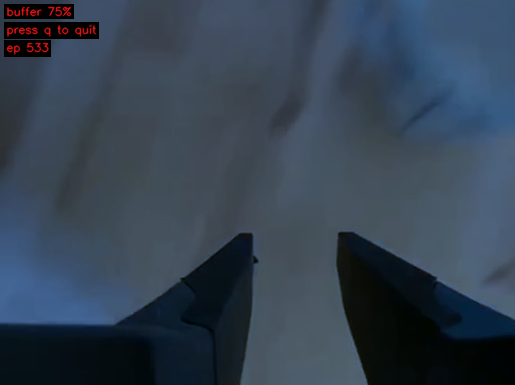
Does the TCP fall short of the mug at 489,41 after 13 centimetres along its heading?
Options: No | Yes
Yes
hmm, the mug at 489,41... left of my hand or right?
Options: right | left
right
